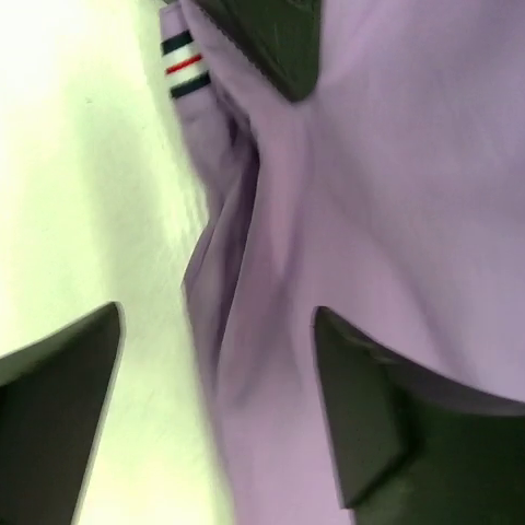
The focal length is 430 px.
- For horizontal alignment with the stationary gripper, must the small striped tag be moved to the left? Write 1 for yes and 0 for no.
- 0
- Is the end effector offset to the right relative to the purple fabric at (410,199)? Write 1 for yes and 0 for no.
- 0
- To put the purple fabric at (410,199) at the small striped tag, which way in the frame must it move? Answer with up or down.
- Up.
